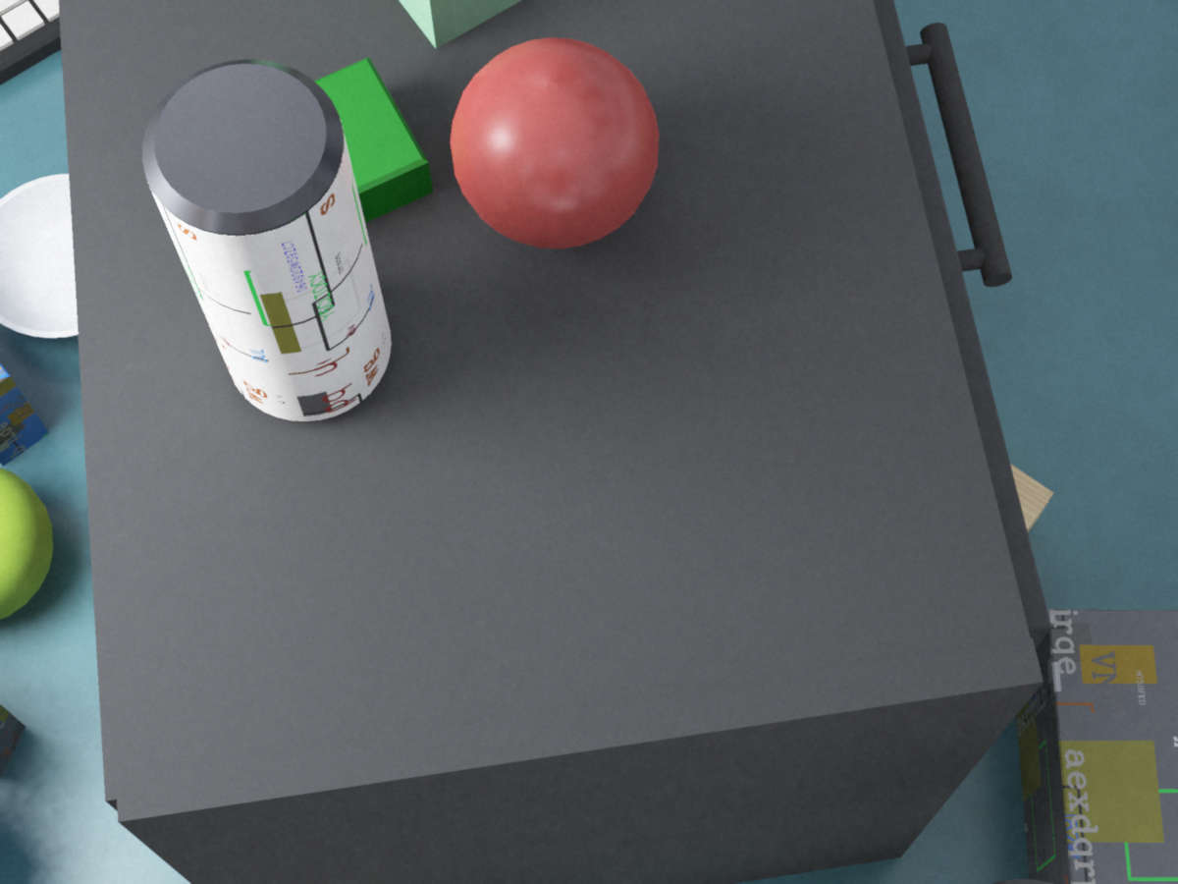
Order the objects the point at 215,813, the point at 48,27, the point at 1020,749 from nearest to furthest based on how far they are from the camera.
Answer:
the point at 215,813, the point at 1020,749, the point at 48,27

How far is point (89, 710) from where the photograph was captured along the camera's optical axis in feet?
2.93

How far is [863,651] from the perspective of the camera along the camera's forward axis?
1.943 ft

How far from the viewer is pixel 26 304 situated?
96.4 centimetres

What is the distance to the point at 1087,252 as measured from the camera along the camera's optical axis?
0.98 m

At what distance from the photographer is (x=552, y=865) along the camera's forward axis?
2.465 feet

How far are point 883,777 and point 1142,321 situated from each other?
371 millimetres

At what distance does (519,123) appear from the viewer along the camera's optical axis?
0.59m

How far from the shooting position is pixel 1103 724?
809 mm

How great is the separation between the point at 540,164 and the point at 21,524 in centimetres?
38.6

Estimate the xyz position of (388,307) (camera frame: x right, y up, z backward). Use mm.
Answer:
(-66, 44, -637)

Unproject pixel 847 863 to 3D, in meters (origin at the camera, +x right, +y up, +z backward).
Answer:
(0.115, -0.187, -0.859)

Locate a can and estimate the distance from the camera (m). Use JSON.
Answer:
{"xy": [272, 235], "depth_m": 0.504}

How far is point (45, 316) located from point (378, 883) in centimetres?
37.7

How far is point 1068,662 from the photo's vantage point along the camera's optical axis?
0.82m

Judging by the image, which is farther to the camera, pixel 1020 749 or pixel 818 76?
pixel 1020 749

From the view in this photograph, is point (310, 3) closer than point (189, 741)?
No

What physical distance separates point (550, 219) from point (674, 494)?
0.10 metres
